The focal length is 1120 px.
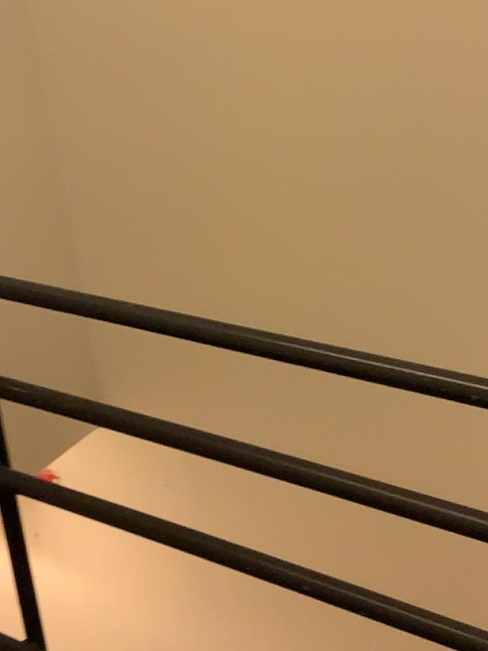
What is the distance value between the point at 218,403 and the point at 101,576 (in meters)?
1.18

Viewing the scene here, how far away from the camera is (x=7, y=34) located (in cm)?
308

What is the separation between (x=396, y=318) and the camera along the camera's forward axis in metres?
2.84

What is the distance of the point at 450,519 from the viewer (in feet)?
4.52

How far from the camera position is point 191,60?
2.85m

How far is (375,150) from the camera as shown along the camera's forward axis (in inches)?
105

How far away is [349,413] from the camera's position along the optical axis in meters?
3.12

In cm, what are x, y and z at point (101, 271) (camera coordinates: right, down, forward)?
(-42, -16, 333)

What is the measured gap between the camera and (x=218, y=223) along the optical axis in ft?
9.99

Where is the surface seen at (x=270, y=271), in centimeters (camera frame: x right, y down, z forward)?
(7, -15, 300)

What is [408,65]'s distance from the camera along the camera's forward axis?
2513 mm

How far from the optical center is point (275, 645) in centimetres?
373

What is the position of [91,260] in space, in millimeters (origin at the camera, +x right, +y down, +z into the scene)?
(-451, -192, 3333)
